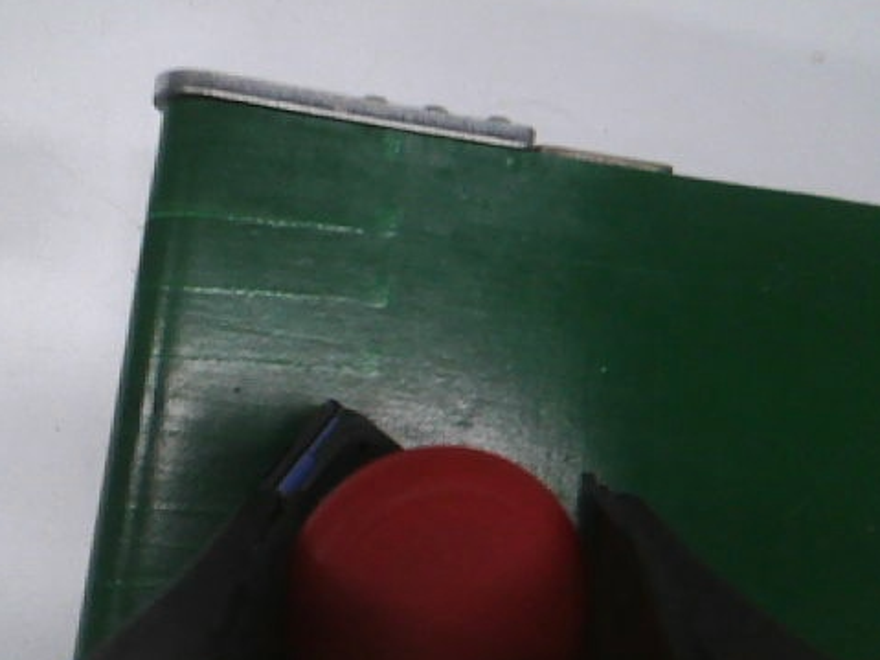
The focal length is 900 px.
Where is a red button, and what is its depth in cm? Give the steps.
Position in the image: (436, 618)
Opposite edges: (289, 613), (583, 613)
Size in the image = 583 - 289 = 294 px
Physical size ≈ 3.7 cm
Distance = focal length × physical size / size in the image = 900 × 3.7 / 294 = 11.3 cm
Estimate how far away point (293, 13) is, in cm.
26.7
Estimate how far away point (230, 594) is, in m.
0.09
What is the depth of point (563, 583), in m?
0.11
